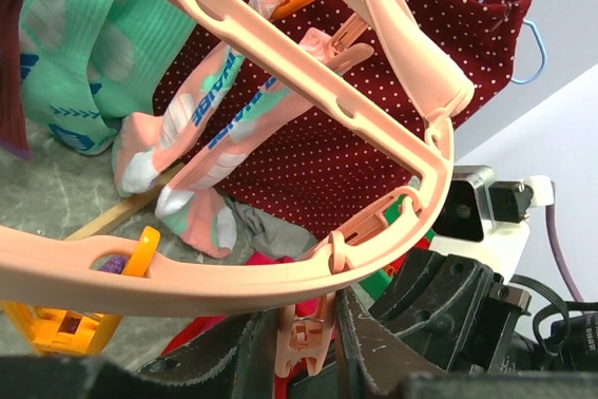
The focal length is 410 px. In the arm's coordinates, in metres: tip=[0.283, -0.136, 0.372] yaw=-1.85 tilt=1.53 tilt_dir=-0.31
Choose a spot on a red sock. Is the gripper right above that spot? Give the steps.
Red sock: at (6, 116)
Spot straight below the gripper: (309, 290)
Error right in the picture ≈ -0.169 m
Error up in the picture ≈ 0.246 m
Picture right, in the arm's axes = (cos(yaw), sin(yaw)) = (cos(-1.85), sin(-1.85)) = (-0.276, -0.961)
Picture up, in the arm's axes = (-sin(yaw), cos(yaw)) = (0.961, -0.276)
Move = error right × picture right + error up × picture up = -0.169 × (-0.276, -0.961) + 0.246 × (0.961, -0.276) = (0.283, 0.095) m
Goal = tip + move = (0.283, -0.136) + (0.283, 0.095) = (0.566, -0.041) m
Distance to move = √(0.283² + 0.095²) = 0.299 m
Lined up (within 0.02 m)? 0.299 ≥ 0.02, so no
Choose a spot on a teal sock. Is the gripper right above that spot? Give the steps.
Teal sock: at (63, 17)
Spot straight below the gripper: (309, 290)
Error right in the picture ≈ -0.150 m
Error up in the picture ≈ 0.270 m
Picture right, in the arm's axes = (cos(yaw), sin(yaw)) = (cos(-1.85), sin(-1.85)) = (-0.276, -0.961)
Picture up, in the arm's axes = (-sin(yaw), cos(yaw)) = (0.961, -0.276)
Move = error right × picture right + error up × picture up = -0.150 × (-0.276, -0.961) + 0.270 × (0.961, -0.276) = (0.301, 0.070) m
Goal = tip + move = (0.283, -0.136) + (0.301, 0.070) = (0.584, -0.066) m
Distance to move = √(0.301² + 0.070²) = 0.309 m
Lined up (within 0.02 m)? 0.309 ≥ 0.02, so no
